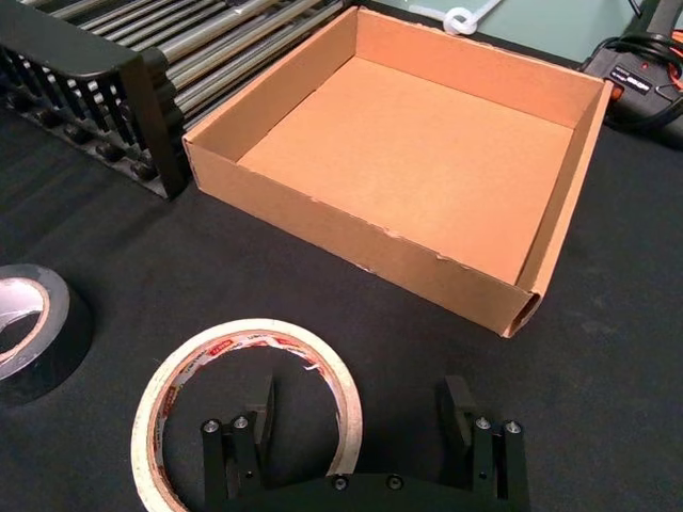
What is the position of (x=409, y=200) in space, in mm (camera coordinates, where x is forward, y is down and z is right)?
(259, -38, 40)

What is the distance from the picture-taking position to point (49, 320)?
0.177m

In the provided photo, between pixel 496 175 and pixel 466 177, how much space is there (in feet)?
0.068

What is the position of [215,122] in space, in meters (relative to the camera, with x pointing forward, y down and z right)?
(0.241, -0.081, -0.074)

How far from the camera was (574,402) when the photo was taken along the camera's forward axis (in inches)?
7.37

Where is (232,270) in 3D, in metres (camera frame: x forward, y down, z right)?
(0.224, 0.004, -0.060)

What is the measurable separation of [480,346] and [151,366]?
0.508 ft

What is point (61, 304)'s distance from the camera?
18.2cm

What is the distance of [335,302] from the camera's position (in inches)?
8.43

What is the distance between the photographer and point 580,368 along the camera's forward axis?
7.76 inches

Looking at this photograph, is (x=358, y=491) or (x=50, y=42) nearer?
(x=358, y=491)

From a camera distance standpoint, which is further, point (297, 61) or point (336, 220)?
point (297, 61)

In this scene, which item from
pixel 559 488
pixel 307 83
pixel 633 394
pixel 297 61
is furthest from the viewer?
pixel 307 83

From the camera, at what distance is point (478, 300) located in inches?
7.73

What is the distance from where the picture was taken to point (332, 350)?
7.49 inches

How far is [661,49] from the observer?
28.0 centimetres

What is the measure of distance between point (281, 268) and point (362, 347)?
0.062 m

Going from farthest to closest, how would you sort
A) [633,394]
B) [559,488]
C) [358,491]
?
1. [633,394]
2. [559,488]
3. [358,491]

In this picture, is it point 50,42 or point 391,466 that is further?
point 50,42

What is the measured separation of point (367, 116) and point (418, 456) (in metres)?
0.232

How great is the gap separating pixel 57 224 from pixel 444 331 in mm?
224

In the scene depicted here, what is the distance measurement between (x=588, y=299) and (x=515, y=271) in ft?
0.128

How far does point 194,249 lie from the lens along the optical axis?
0.761ft
